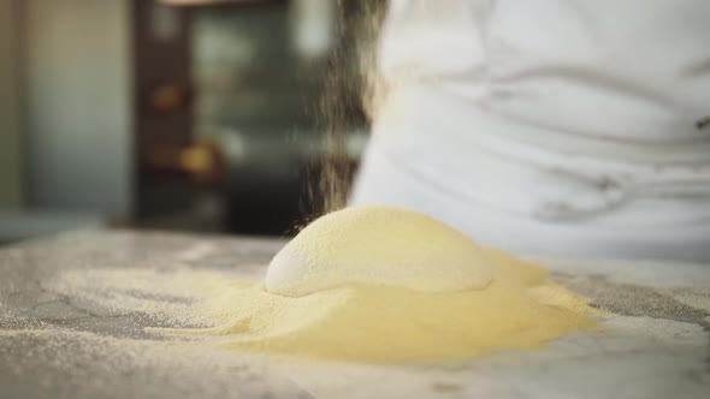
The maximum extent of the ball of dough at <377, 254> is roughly 0.160 m.
